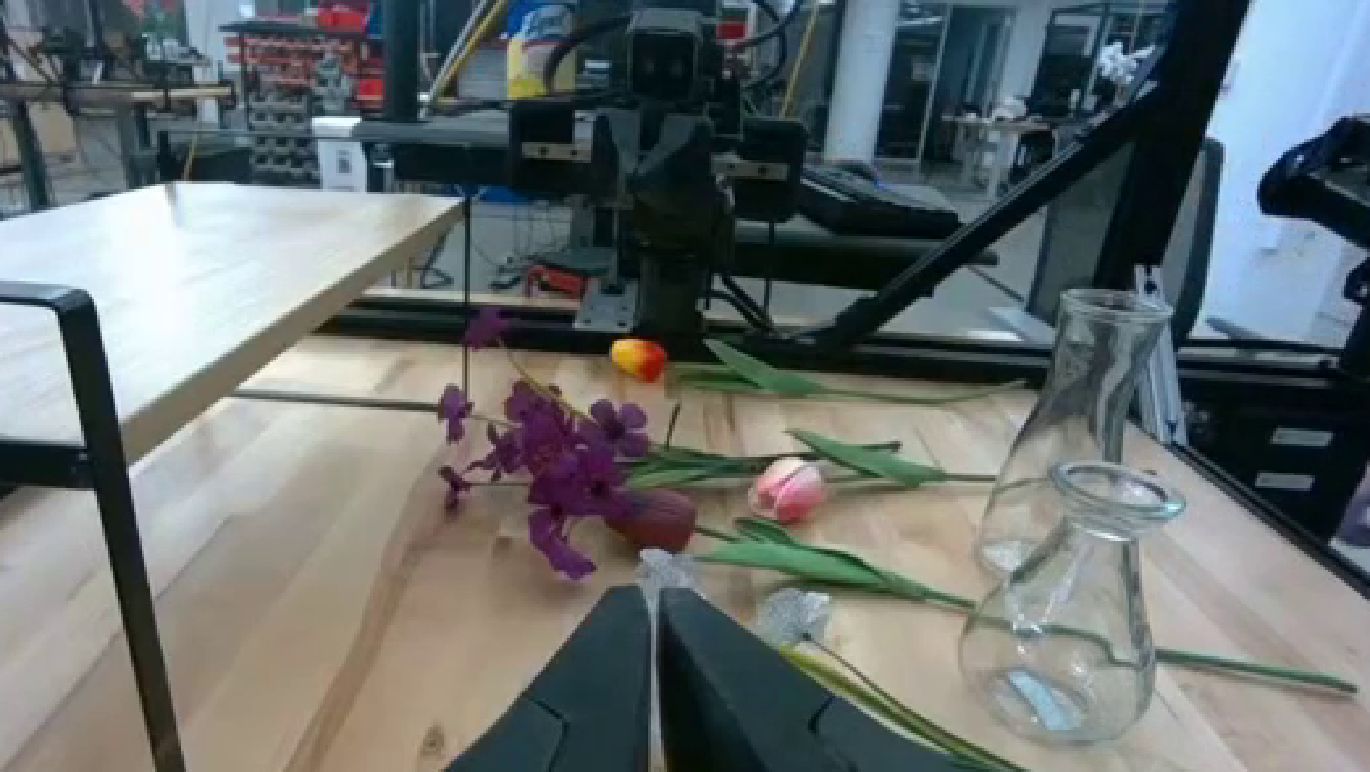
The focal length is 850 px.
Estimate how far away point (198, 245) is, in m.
0.393
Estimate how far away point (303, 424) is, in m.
0.575
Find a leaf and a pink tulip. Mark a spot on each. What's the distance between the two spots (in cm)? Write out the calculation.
Leaf: at (870, 463), depth ≈ 53.3 cm
Pink tulip: at (788, 492), depth ≈ 47.1 cm
Difference in the image plane ≈ 6.9 cm
Depth difference = 53.3 - 47.1 = 6.2 cm
Distance = √(difference in the image plane² + depth difference²) = √(6.9² + 6.2²) = 9.3 cm
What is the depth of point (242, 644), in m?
0.365
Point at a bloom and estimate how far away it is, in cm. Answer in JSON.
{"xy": [618, 426], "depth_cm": 44.8}
